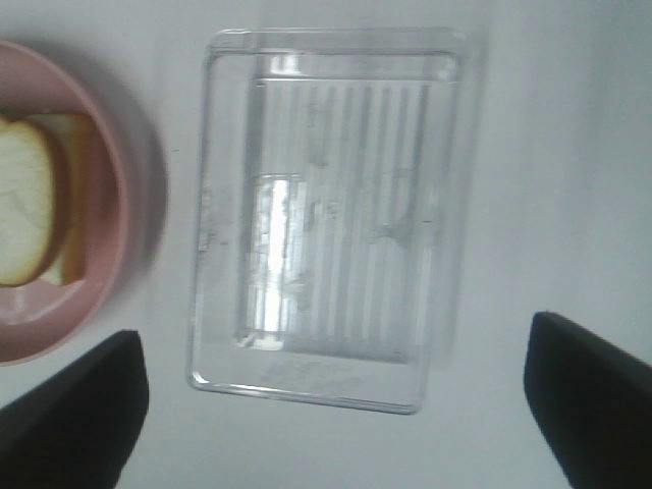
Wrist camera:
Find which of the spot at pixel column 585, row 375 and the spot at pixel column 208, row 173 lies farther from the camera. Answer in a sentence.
Between the spot at pixel column 208, row 173 and the spot at pixel column 585, row 375, the one that lies farther from the camera is the spot at pixel column 208, row 173.
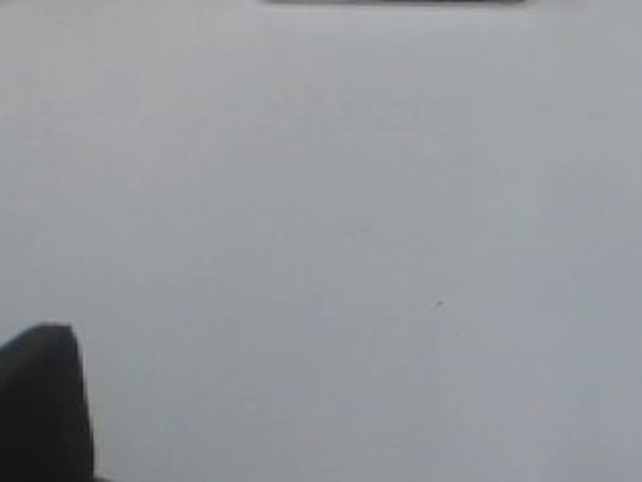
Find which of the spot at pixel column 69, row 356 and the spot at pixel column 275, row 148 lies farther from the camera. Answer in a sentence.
Between the spot at pixel column 275, row 148 and the spot at pixel column 69, row 356, the one that lies farther from the camera is the spot at pixel column 275, row 148.
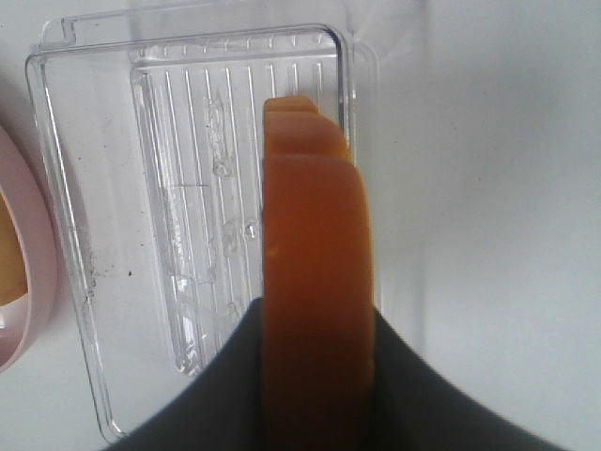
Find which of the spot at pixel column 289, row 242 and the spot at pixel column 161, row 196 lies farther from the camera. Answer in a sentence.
Between the spot at pixel column 161, row 196 and the spot at pixel column 289, row 242, the one that lies farther from the camera is the spot at pixel column 161, row 196.
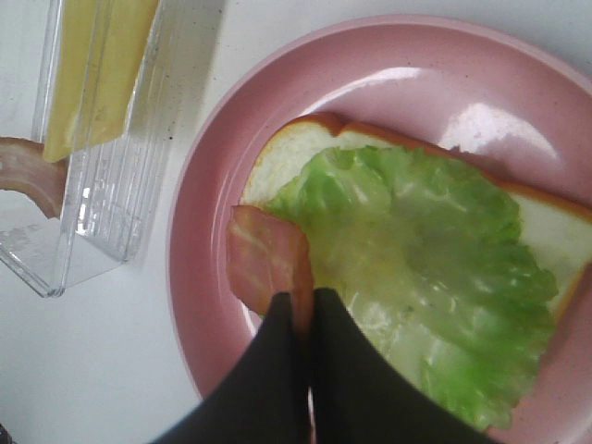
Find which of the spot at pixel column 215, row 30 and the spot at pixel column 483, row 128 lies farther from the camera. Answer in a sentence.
Between the spot at pixel column 483, row 128 and the spot at pixel column 215, row 30, the one that lies farther from the camera is the spot at pixel column 215, row 30.
